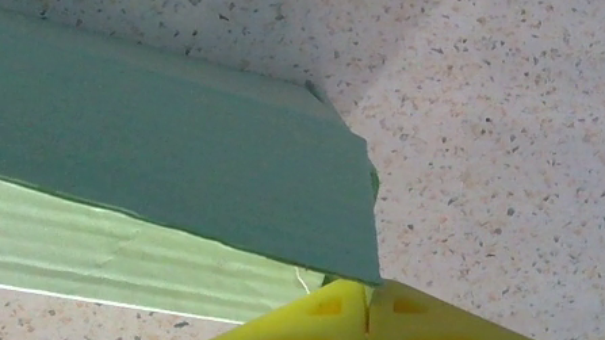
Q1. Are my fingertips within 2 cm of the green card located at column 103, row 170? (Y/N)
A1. N.

